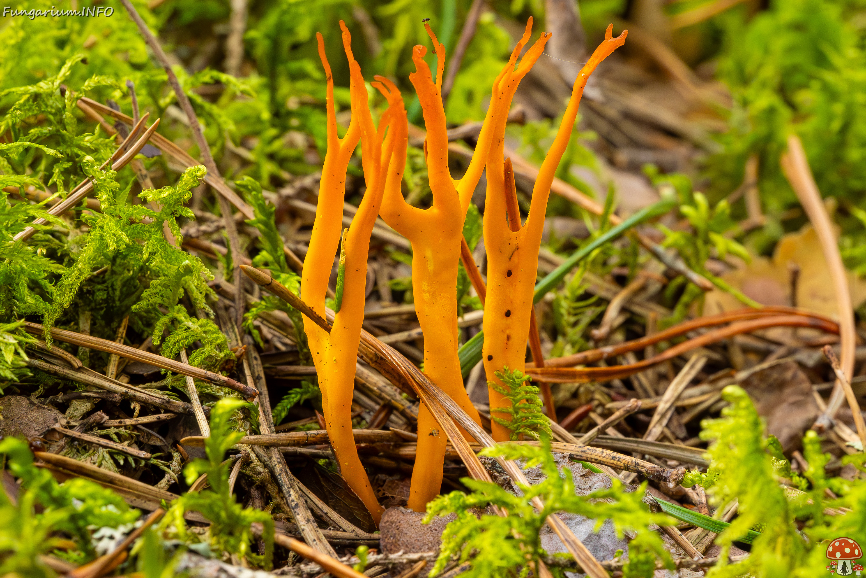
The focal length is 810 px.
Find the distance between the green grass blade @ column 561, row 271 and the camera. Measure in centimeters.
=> 11.2
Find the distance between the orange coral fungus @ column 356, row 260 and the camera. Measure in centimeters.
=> 8.4
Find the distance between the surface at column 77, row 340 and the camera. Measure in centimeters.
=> 9.5
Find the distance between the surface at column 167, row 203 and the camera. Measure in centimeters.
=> 9.7
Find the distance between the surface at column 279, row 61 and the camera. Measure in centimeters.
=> 14.7
